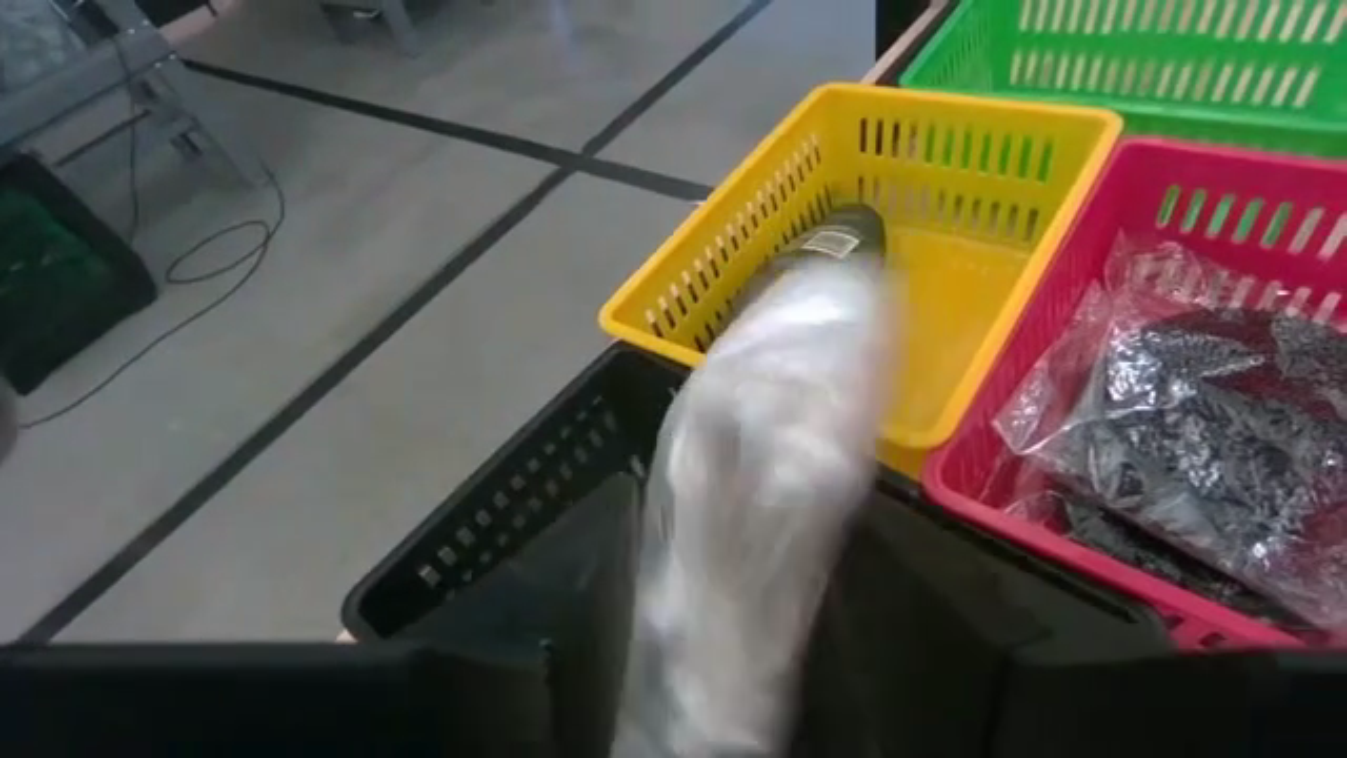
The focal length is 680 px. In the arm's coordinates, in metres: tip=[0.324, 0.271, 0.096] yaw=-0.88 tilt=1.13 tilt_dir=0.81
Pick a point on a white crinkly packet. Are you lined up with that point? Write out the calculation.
White crinkly packet: pixel (769, 485)
Spot straight below the gripper: (740, 504)
Offset right in the image ≈ 0.007 m
Offset up in the image ≈ -0.011 m (as if seen from straight overhead; perspective puts the point's pixel above the landing spot)
Image right, in the arm's axes = (cos(yaw), sin(yaw)) = (cos(-0.88), sin(-0.88)) = (0.637, -0.771)
Image up, in the arm's axes = (-sin(yaw), cos(yaw)) = (0.771, 0.637)
Move = offset right * image right + offset up * image up = 0.007 * (0.637, -0.771) + (-0.011) * (0.771, 0.637) = (-0.004, -0.012) m
Goal = tip + move = (0.324, 0.271) + (-0.004, -0.012) = (0.320, 0.259) m
Distance to move = sqrt((-0.004)^2 + (-0.012)^2) = 0.013 m
Lined up (within 0.02 m)? 0.013 < 0.02, so yes
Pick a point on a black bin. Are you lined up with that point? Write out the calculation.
Black bin: pixel (506, 516)
Spot straight below the gripper: (740, 504)
Offset right in the image ≈ -0.078 m
Offset up in the image ≈ 0.048 m
Image right, in the arm's axes = (cos(yaw), sin(yaw)) = (cos(-0.88), sin(-0.88)) = (0.637, -0.771)
Image up, in the arm's axes = (-sin(yaw), cos(yaw)) = (0.771, 0.637)
Move = offset right * image right + offset up * image up = -0.078 * (0.637, -0.771) + 0.048 * (0.771, 0.637) = (-0.013, 0.091) m
Goal = tip + move = (0.324, 0.271) + (-0.013, 0.091) = (0.311, 0.362) m
Distance to move = sqrt((-0.013)^2 + 0.091^2) = 0.092 m
Lined up (within 0.02 m)? 0.092 >= 0.02, so no
